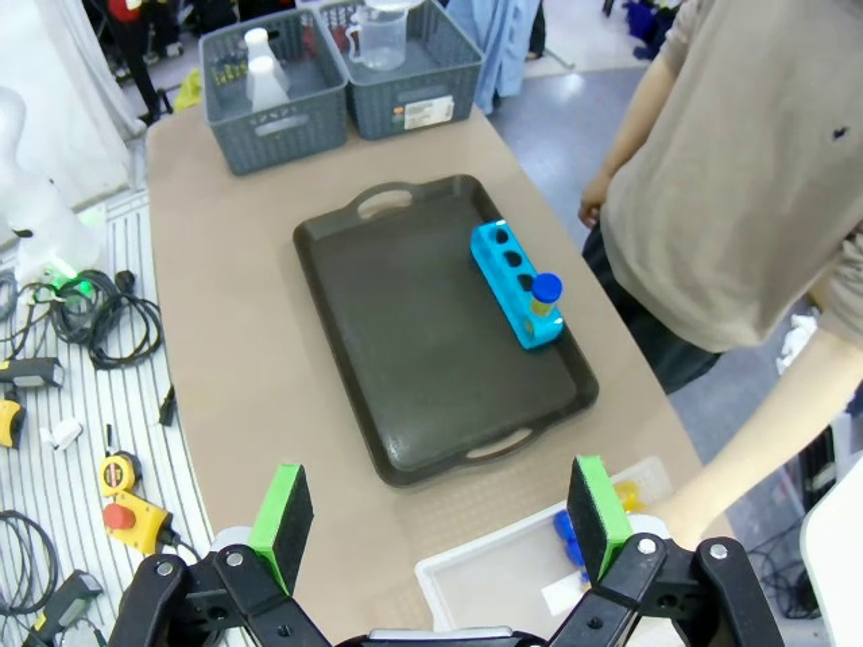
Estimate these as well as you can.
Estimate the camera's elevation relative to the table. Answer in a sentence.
It's 22.4 inches up.

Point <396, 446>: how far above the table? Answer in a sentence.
Its height is 0.0 inches.

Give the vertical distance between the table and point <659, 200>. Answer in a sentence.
It's 4.5 inches up.

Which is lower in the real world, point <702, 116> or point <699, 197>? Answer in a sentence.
It's point <699, 197>.

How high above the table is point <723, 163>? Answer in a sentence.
It's 9.0 inches up.

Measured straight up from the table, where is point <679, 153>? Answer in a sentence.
Its height is 7.5 inches.

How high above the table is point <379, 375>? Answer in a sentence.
It's 0.0 inches up.

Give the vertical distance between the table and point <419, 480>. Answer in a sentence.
Its height is 0.9 inches.

